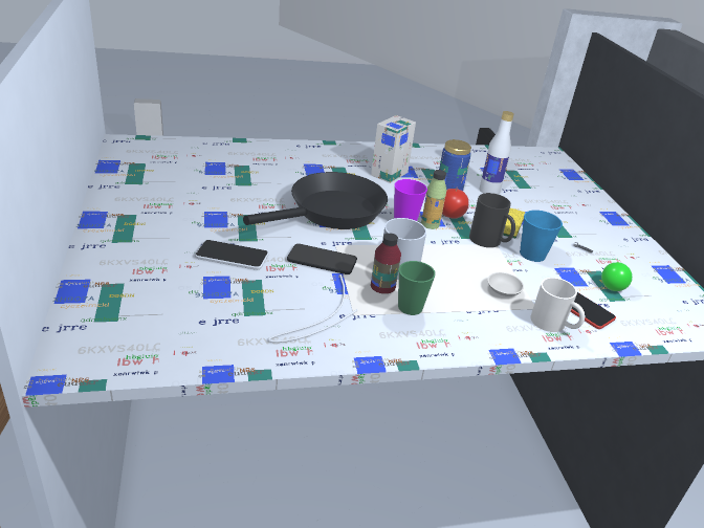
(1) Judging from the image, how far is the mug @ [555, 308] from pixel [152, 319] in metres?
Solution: about 0.78 m
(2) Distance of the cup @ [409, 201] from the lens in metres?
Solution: about 1.53 m
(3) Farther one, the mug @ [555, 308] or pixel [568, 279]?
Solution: pixel [568, 279]
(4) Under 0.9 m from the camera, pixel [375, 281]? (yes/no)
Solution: no
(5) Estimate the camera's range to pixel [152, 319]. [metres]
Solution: about 1.22 m
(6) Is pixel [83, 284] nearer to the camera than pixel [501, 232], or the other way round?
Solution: pixel [83, 284]
